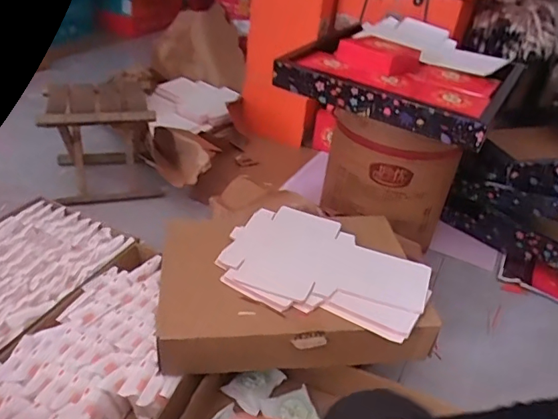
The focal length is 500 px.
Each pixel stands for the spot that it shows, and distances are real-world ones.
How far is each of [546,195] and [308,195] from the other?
0.648 m

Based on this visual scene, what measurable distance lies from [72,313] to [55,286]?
0.092 m

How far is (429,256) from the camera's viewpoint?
1.301m

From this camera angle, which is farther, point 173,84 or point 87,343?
point 173,84

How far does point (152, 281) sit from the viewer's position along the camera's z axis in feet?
3.299

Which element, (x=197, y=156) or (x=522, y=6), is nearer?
(x=197, y=156)

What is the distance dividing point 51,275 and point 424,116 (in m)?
0.794

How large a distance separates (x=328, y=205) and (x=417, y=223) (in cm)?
22.3

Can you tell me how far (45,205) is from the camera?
47.30 inches

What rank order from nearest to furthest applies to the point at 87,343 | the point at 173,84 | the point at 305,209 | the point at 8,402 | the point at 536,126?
the point at 8,402 → the point at 87,343 → the point at 305,209 → the point at 536,126 → the point at 173,84

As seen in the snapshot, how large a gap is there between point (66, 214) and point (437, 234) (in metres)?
1.000

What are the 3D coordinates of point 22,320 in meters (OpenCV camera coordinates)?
(-0.467, 0.203, 0.907)

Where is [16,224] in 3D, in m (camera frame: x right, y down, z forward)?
(-0.598, 0.034, 1.134)

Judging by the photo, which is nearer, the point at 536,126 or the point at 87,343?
the point at 87,343

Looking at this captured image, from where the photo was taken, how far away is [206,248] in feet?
3.064

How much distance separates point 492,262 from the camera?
136.7 centimetres

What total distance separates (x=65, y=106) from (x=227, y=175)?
1.606ft

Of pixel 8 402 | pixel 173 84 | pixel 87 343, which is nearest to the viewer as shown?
pixel 8 402

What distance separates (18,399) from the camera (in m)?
0.786

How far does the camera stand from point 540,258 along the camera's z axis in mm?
1282

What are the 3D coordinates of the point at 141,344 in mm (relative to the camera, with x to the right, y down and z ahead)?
(-243, 238, 880)

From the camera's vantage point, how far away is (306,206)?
1120 millimetres

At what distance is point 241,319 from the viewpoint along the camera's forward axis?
0.802 metres
